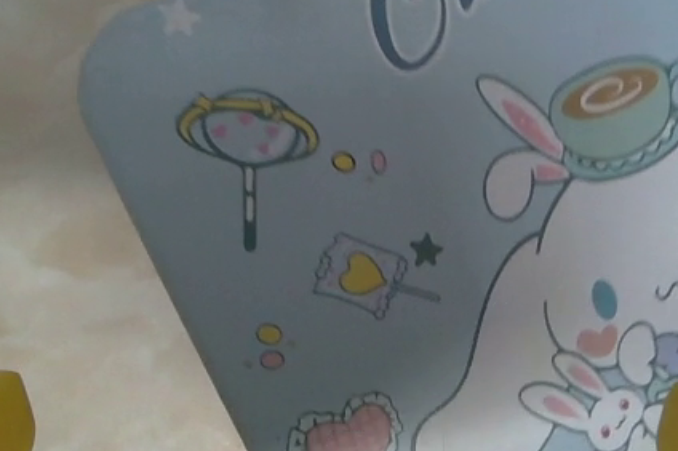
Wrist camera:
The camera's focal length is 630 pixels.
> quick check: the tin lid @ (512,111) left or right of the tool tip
Right.
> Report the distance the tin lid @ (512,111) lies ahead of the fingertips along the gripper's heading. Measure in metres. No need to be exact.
0.05 m forward.
